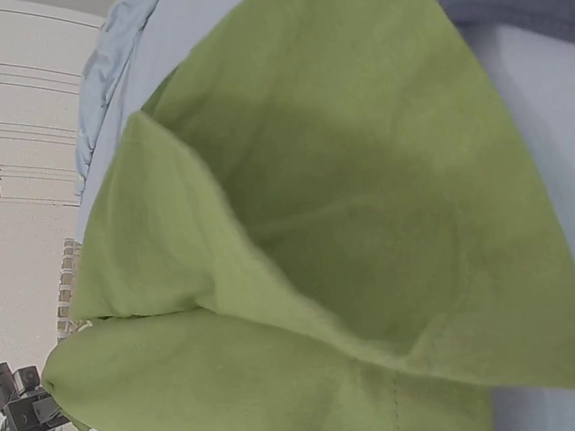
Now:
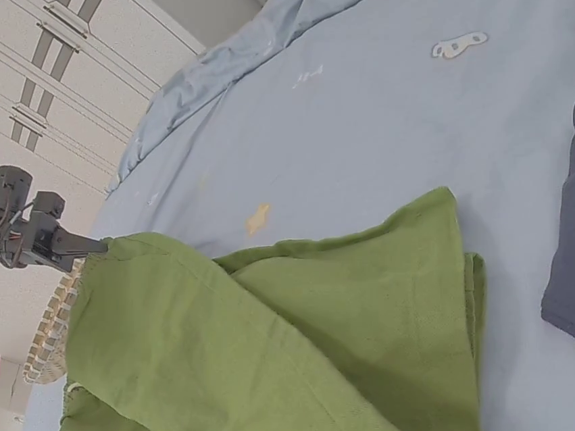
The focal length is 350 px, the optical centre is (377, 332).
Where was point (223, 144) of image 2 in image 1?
[143, 85]
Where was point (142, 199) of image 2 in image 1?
[101, 180]
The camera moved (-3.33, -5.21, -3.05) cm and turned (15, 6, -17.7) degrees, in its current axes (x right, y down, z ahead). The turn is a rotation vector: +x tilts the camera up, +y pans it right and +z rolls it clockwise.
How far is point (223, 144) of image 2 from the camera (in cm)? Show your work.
In image 1: (143, 85)
Lens distortion: too large to triangulate
Estimated depth ≈ 45.7 cm
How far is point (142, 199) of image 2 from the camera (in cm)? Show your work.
In image 1: (101, 180)
Lens distortion: too large to triangulate
Estimated depth ≈ 64.6 cm
